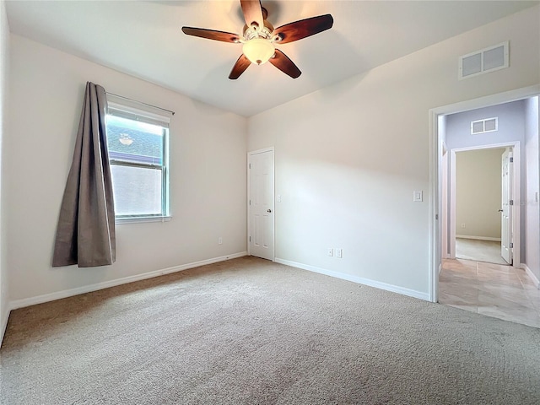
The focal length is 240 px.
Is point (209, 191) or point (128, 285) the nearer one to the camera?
point (128, 285)

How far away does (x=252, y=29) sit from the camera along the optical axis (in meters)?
1.96

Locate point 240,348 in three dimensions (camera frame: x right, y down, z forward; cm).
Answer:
(-22, 109, 175)

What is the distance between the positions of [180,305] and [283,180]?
2.51 metres

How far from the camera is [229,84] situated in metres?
3.38

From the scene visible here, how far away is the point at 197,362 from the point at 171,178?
106 inches

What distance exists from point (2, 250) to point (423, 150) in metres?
4.19

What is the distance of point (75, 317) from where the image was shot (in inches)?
87.6

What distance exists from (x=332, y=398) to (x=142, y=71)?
3.85 m

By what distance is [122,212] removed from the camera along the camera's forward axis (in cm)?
315

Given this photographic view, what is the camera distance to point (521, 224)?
12.7 ft

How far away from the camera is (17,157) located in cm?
244

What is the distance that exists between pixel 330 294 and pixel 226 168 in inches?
111

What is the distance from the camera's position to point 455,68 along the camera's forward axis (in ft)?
8.09

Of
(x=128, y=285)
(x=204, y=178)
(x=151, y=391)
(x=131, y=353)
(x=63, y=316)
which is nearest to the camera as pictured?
(x=151, y=391)

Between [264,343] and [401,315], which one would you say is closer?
[264,343]

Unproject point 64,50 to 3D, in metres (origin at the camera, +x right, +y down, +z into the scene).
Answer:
(-2.31, -1.71, 2.65)

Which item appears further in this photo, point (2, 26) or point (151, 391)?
point (2, 26)

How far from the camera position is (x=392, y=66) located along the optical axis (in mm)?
2871

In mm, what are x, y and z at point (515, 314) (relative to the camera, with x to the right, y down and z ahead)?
(2400, 1095, 2312)

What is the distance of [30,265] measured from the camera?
2.50 metres

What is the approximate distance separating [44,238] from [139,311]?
138 cm

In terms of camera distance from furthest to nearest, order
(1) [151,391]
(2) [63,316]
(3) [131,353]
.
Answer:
(2) [63,316], (3) [131,353], (1) [151,391]
